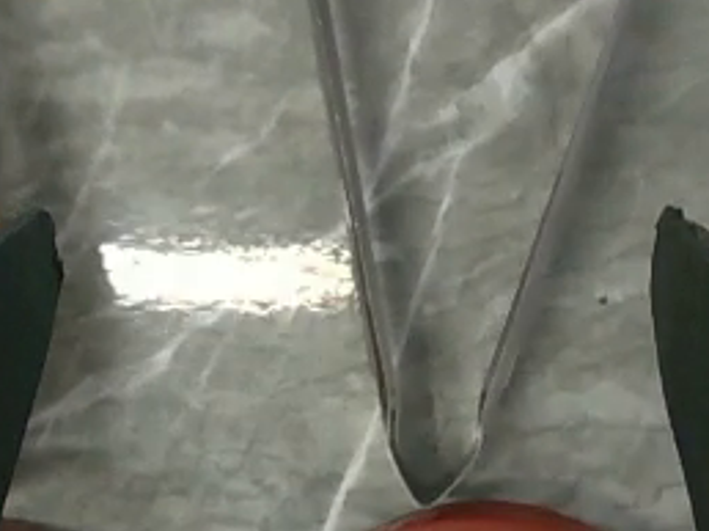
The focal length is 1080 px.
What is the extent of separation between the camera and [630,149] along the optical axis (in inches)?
10.91

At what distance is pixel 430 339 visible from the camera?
28.3 centimetres

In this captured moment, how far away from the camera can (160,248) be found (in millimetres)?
298

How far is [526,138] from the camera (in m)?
0.28

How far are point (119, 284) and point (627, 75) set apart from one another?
0.15 meters

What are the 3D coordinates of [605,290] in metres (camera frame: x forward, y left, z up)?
(0.276, -0.064, -0.006)

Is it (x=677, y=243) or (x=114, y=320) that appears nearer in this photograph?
(x=677, y=243)

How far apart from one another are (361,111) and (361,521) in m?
0.10

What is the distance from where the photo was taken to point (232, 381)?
0.29 metres

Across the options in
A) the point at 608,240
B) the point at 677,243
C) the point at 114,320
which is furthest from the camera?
the point at 114,320

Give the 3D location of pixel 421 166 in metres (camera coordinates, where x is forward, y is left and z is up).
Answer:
(0.287, -0.018, 0.027)

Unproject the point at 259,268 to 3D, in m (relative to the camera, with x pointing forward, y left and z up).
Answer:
(0.293, 0.025, 0.000)

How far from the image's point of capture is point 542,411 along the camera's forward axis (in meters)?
0.28

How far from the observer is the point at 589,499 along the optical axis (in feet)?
0.90

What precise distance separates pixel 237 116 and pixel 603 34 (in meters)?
0.10

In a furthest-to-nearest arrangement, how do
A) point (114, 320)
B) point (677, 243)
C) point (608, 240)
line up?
1. point (114, 320)
2. point (608, 240)
3. point (677, 243)

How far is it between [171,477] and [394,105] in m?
0.11

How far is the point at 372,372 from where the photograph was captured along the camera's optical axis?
0.28 meters

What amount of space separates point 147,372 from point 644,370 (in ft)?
0.42

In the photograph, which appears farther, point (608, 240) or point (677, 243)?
point (608, 240)

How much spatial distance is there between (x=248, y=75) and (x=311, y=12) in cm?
2.5

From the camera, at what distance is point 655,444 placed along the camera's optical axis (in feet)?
0.89
